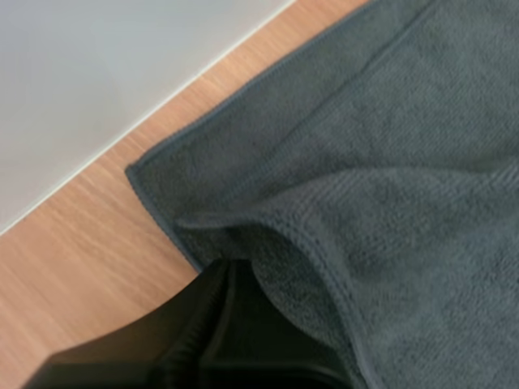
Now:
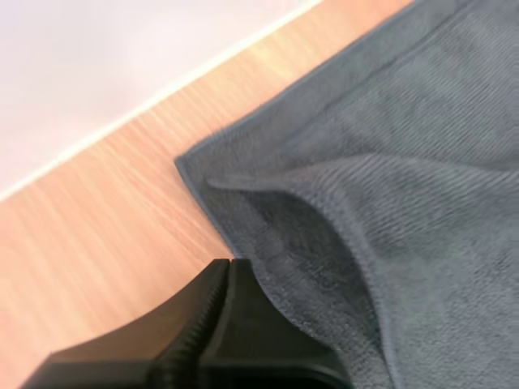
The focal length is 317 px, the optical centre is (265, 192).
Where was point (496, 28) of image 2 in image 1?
[468, 22]
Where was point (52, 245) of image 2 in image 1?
out of view
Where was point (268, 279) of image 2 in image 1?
hidden
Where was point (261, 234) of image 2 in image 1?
hidden
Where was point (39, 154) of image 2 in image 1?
out of view
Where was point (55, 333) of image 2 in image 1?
out of view
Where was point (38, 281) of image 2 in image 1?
out of view
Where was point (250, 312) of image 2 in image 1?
on the gripper
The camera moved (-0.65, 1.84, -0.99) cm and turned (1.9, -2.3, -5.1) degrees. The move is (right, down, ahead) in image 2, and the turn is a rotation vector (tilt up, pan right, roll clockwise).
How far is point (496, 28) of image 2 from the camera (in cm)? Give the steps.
Match in image 1: (468, 22)
Lens distortion: small
With the camera's turn undone = (468, 22) rotated by (-1.9, 2.3, 5.1) degrees = (497, 50)
Parallax in y = 50 − 28 = 22 px
Pixels from centre = 50 − 192 = -142 px
Depth = (focal length × move down − pixels from centre × move ahead) ÷ parallax = (317 × 1.84 − (-142) × (-0.99)) ÷ 22 = (583.28 − 140.58) ÷ 22 = 442.7 ÷ 22 = 20.1 cm
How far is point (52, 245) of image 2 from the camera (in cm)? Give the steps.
Match in image 1: out of view, so can't triangulate
Depth by eye ≈ 14.3 cm
